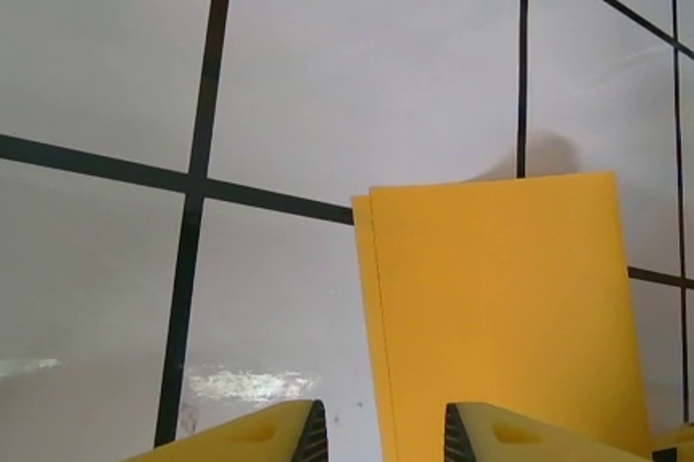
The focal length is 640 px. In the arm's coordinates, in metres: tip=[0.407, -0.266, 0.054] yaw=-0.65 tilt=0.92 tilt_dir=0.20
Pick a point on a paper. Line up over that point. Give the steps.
Paper: at (509, 309)
Going straight down, the gripper lands at: (241, 400)
Gap right in the picture ≈ 0.080 m
Gap up in the picture ≈ 0.018 m
Picture right, in the arm's axes = (cos(yaw), sin(yaw)) = (cos(-0.65), sin(-0.65)) = (0.796, -0.605)
Picture up, in the arm's axes = (-sin(yaw), cos(yaw)) = (0.605, 0.796)
Move = gap right × picture right + gap up × picture up = 0.080 × (0.796, -0.605) + 0.018 × (0.605, 0.796) = (0.075, -0.034) m
New position = tip + move = (0.407, -0.266) + (0.075, -0.034) = (0.482, -0.300) m
Length of the move = √(0.075² + (-0.034)²) = 0.082 m
Lined up already (within 0.02 m)? 0.082 ≥ 0.02, so no
